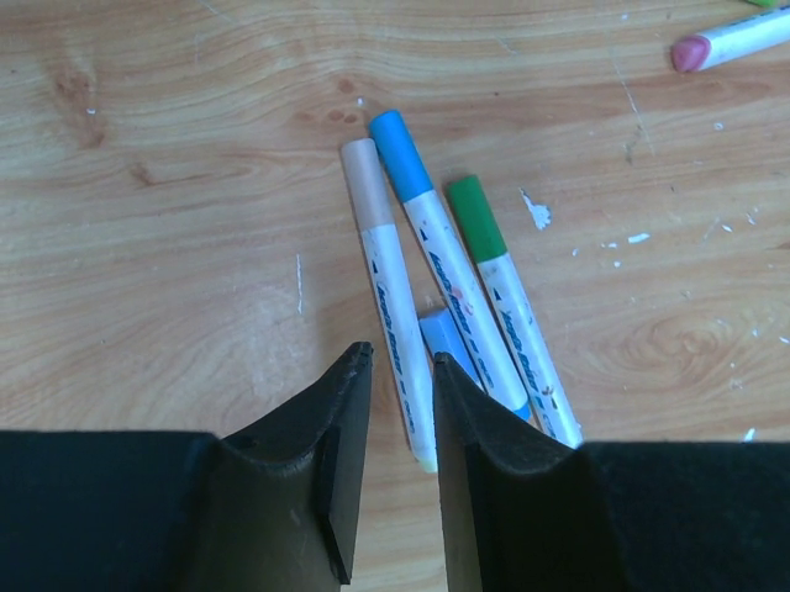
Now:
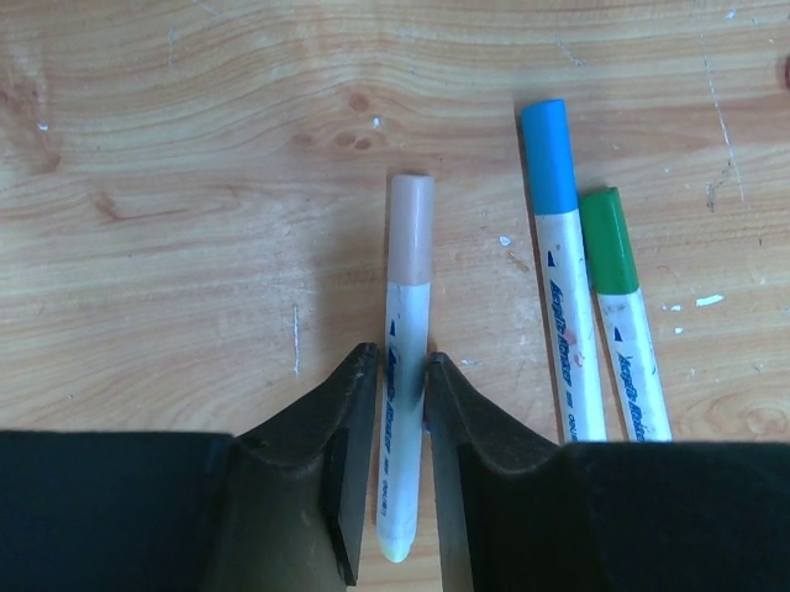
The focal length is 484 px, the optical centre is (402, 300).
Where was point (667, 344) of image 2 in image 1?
[609, 276]
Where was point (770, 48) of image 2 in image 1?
[657, 40]
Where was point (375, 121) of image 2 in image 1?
[359, 100]
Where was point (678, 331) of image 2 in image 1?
[617, 264]
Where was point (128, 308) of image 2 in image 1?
[156, 260]
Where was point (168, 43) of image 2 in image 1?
[195, 45]
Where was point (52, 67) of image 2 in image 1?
[102, 64]
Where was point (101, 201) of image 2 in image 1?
[137, 170]
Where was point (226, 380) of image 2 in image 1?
[239, 321]
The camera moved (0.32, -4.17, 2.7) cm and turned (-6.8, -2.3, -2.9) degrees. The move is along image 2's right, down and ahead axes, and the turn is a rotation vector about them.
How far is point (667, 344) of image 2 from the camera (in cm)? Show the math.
Match in image 1: (609, 276)
Lens distortion: small
Without the rotation = (609, 276) rotated by (6.8, 2.3, 2.9) degrees = (638, 228)
Parallax in y = 228 - 344 = -116 px
Pixels from centre = 228 - 300 = -72 px
Depth = (focal length * move down - pixels from centre * move ahead) / parallax = (484 * (-4.17) - (-72) * 2.7) / (-116) = (-2018.28 - (-194.4)) / (-116) = -1823.88 / (-116) = 15.7 cm
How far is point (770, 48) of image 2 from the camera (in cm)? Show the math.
Match in image 1: (657, 40)
Lens distortion: small
Without the rotation = (657, 40) rotated by (6.8, 2.3, 2.9) degrees = (719, -31)
Parallax in y = -31 - 48 = -79 px
Pixels from centre = -31 - 300 = -331 px
Depth = (focal length * move down - pixels from centre * move ahead) / parallax = (484 * (-4.17) - (-331) * 2.7) / (-79) = (-2018.28 - (-893.7)) / (-79) = -1124.58 / (-79) = 14.2 cm
